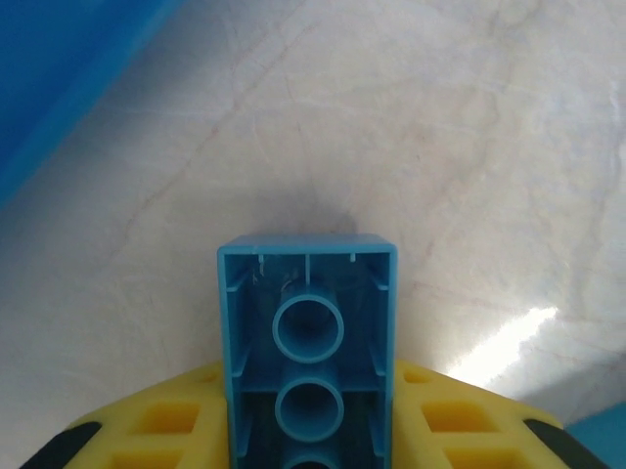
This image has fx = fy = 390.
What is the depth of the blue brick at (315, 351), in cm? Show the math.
Real span ≈ 3.0 cm
Edges: (224, 351), (392, 351)
Apparent span = 392 - 224 = 168 px
Depth = focal length * real span / apparent span = 390 * 3.0 / 168 = 7.0 cm
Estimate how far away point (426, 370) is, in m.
0.081
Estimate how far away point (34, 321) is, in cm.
9.4
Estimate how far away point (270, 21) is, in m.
0.087
